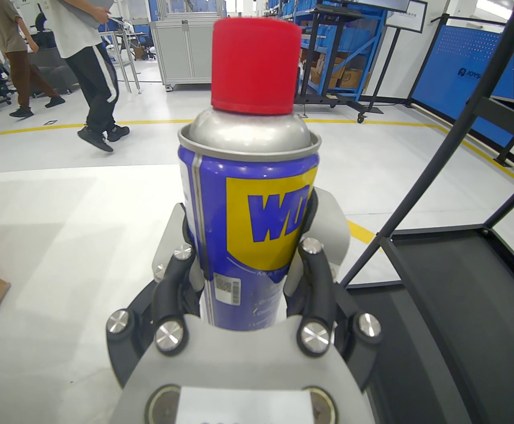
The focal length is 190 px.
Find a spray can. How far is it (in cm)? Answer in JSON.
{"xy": [249, 156], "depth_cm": 6.6}
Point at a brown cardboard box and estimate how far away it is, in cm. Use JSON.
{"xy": [350, 78], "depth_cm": 249.2}
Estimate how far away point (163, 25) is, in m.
2.470
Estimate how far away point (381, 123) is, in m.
2.096
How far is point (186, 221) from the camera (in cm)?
10.1
